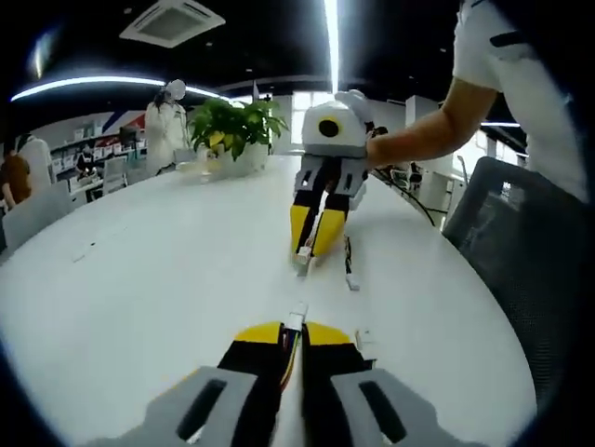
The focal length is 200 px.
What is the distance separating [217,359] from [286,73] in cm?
523.8

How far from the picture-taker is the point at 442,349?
9.5 cm

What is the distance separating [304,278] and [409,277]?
112mm

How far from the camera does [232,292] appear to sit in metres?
0.16

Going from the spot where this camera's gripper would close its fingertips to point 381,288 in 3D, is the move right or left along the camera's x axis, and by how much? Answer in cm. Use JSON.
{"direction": "right", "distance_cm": 8.3}

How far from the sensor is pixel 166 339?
0.10 m

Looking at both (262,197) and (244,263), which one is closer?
(244,263)

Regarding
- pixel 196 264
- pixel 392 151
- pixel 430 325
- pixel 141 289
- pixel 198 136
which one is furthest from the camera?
pixel 198 136

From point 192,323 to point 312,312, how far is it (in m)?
0.09

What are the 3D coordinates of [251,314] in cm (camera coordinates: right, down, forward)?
(-3.3, 6.2, 13.7)

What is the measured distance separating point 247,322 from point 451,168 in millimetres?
4275

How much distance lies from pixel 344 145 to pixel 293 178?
0.46 metres

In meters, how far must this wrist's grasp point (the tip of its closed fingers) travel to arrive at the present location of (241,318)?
0.04

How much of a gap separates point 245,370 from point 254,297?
0.324ft

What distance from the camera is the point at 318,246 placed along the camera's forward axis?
179mm

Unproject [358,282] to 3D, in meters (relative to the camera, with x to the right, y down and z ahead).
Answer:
(0.059, 0.048, 0.174)

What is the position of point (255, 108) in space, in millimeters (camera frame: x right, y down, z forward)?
(-140, -427, 578)

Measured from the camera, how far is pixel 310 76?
3.70 metres

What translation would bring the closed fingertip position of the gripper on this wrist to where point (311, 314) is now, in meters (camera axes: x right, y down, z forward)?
(0.015, 0.012, 0.015)

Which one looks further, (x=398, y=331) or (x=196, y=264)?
(x=196, y=264)

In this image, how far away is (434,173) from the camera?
2.56m

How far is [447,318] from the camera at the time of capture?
0.394 ft

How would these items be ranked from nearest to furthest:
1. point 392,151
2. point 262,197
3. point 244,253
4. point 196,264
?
1. point 196,264
2. point 244,253
3. point 392,151
4. point 262,197

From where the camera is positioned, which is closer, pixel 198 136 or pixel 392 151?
pixel 392 151

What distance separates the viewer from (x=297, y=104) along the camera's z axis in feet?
15.28

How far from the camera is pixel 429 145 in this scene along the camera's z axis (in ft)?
0.86

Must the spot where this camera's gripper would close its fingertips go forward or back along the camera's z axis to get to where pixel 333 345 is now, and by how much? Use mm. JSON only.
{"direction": "back", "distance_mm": 48}
